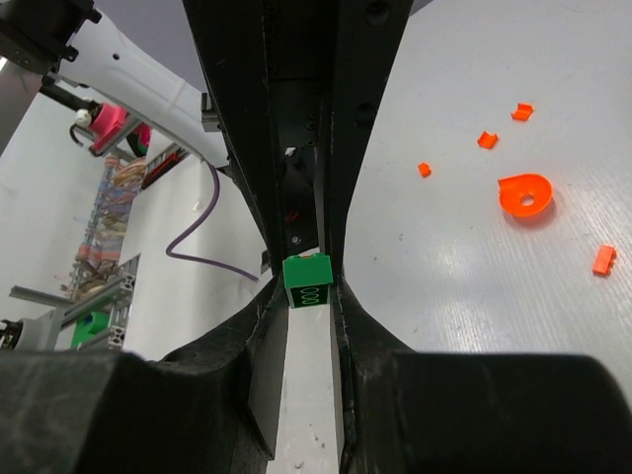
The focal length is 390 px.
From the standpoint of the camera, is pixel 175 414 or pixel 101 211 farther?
pixel 101 211

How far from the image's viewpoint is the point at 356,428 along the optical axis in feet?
0.098

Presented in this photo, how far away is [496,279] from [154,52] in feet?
2.249

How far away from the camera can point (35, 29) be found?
0.340m

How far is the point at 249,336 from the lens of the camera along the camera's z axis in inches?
3.43

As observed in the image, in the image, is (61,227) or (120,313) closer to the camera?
(120,313)

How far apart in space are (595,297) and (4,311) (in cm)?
222.6

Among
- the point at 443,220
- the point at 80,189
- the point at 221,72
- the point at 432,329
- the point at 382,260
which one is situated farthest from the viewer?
the point at 80,189

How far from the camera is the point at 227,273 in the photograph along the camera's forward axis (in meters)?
0.657

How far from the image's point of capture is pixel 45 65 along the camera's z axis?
1.174 feet

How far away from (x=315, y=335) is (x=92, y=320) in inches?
37.25

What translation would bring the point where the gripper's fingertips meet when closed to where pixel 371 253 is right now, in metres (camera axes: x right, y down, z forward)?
(0.065, 0.004, 0.334)

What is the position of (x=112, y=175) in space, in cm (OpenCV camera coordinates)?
(-134.6, -38.2, 244.9)

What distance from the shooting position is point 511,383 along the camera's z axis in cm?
3.2

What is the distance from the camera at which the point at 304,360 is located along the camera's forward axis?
71mm

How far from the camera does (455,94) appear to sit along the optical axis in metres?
0.507

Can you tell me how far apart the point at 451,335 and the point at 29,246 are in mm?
2351

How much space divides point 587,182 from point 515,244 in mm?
86

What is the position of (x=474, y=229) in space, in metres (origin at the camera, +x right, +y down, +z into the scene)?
(0.161, -0.006, 0.413)

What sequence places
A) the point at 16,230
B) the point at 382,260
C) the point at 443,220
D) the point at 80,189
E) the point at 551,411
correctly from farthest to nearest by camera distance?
1. the point at 80,189
2. the point at 16,230
3. the point at 382,260
4. the point at 443,220
5. the point at 551,411

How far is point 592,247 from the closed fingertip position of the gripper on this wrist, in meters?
0.307

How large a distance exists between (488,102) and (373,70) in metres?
0.411

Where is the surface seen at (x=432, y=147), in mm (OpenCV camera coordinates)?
(138, -112, 495)

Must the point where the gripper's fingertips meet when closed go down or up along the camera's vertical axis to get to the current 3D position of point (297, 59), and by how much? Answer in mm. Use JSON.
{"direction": "up", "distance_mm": 73}

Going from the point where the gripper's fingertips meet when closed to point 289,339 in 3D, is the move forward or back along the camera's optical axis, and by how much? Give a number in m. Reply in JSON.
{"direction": "back", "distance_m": 0.063}

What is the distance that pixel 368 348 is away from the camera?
81 millimetres

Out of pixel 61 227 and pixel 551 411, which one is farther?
pixel 61 227
